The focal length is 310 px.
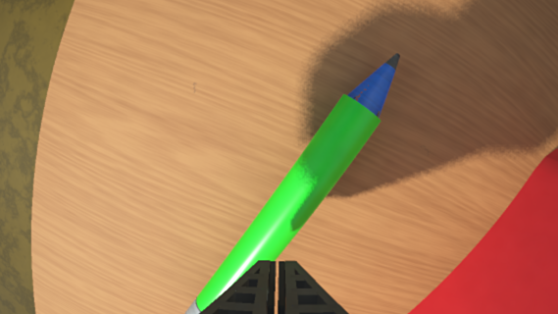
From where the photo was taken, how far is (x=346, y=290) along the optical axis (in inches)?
5.52

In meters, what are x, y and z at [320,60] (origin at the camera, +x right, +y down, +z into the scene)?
(0.016, -0.037, 0.113)

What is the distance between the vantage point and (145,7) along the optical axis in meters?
0.11

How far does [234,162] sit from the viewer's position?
4.83 inches

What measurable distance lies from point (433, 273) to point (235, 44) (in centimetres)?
14.5

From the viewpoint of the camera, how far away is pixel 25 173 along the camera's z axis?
0.88 meters

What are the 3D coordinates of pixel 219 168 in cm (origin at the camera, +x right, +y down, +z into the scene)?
(-2.4, 0.5, 12.3)

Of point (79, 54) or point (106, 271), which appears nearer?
point (79, 54)

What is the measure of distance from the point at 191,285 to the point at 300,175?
0.263ft

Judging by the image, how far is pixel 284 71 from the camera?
4.50 inches

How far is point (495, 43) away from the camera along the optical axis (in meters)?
0.11

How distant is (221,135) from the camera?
0.393ft

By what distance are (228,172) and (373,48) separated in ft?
0.25

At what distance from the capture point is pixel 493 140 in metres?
0.12

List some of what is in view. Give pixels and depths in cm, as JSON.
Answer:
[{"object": "marker", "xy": [305, 183], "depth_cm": 10.8}]

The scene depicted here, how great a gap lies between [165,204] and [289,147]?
5.9 centimetres

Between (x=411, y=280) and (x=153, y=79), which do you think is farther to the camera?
(x=411, y=280)
